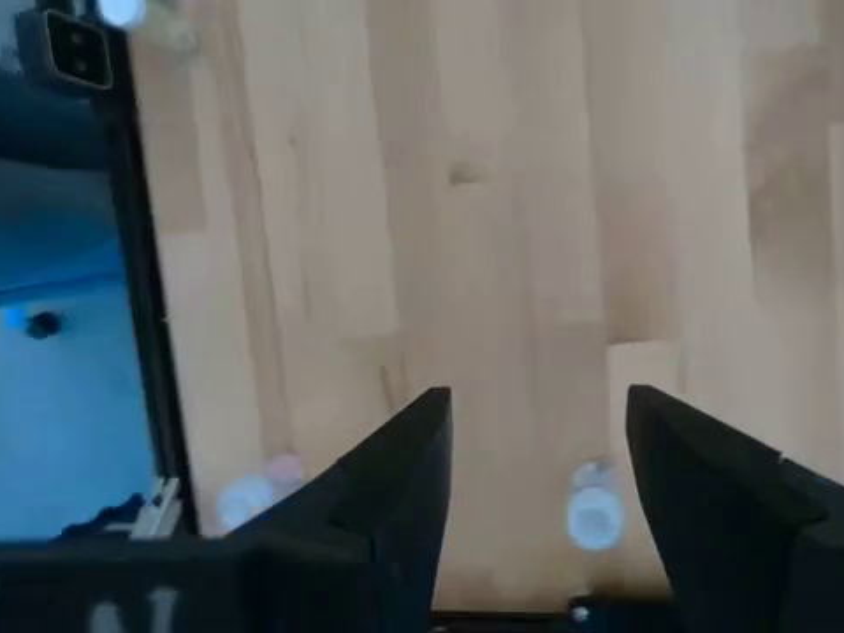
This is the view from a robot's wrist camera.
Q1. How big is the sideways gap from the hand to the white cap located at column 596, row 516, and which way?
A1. 50 millimeters to the right.

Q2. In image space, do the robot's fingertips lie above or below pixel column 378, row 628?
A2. Above.

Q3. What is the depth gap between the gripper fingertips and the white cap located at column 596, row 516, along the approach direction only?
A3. 172 millimeters.

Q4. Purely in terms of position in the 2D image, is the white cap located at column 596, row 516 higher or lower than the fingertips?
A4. Lower.

